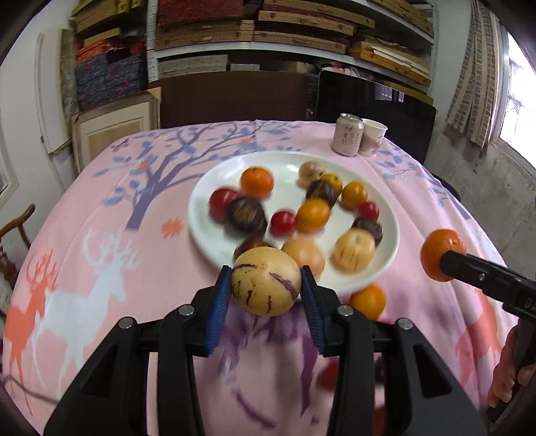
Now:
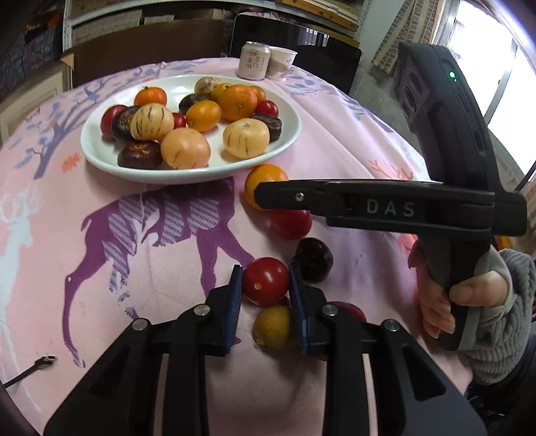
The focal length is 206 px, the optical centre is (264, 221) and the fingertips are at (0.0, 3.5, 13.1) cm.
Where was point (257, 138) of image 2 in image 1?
[366, 254]
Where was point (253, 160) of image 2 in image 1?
[360, 276]
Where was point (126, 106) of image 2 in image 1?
[237, 193]
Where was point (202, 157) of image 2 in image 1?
[317, 271]
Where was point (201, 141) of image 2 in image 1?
[317, 254]
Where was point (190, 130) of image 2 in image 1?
[305, 240]
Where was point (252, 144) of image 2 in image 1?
[361, 260]
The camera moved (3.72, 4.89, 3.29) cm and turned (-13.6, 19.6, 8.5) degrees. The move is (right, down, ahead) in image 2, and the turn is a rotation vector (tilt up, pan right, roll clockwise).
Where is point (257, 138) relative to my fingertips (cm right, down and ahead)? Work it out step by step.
In image 1: (366, 254)
Lens distortion: too large to triangulate
Depth ~ 16.9 cm
Right of the camera ~ -0.6 cm
Down from the camera ~ -7.2 cm
Offset = (right, down, depth) - fingertips = (-0.6, -7.2, 16.9) - (0.0, 3.5, 13.1) = (-0.6, -10.7, 3.8) cm
Would closing now pinch that exact spot? no
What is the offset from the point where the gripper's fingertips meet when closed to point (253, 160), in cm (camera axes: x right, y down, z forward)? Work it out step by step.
In image 1: (360, 276)
Lens distortion: too large to triangulate
Depth ~ 14.9 cm
Right of the camera = (x - centre x) * depth / focal length = (253 - 264) * 14.9 / 206 = -0.8 cm
Down from the camera = (y - centre y) * depth / focal length = (160 - 221) * 14.9 / 206 = -4.4 cm
Offset = (right, down, depth) - fingertips = (-0.8, -4.4, 14.9) - (0.0, 3.5, 13.1) = (-0.8, -7.9, 1.8) cm
Would closing now pinch that exact spot? no
